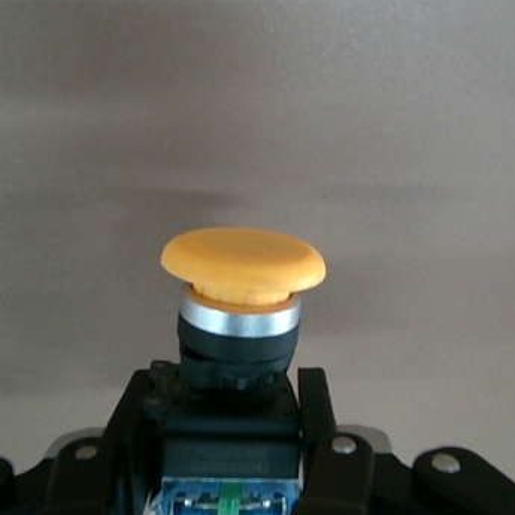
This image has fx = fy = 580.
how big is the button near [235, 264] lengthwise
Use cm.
3.9
